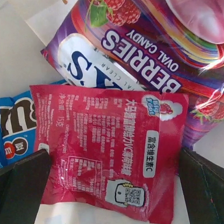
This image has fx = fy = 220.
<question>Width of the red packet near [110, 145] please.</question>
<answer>I'd say 93 millimetres.</answer>
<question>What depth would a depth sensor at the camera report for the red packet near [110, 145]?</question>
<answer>Estimated at 133 millimetres.</answer>
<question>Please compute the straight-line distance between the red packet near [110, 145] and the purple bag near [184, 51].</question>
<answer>I get 68 millimetres.</answer>
